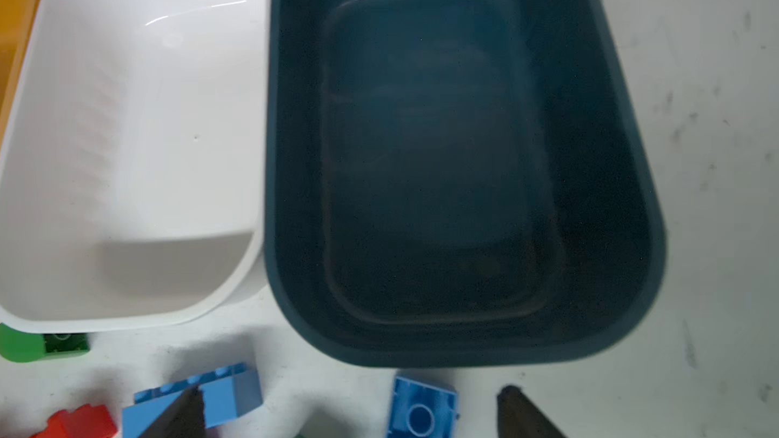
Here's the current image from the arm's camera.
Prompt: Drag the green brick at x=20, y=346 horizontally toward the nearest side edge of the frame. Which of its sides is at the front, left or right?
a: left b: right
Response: a: left

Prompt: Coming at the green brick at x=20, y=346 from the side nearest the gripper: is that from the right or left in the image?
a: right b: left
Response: a: right

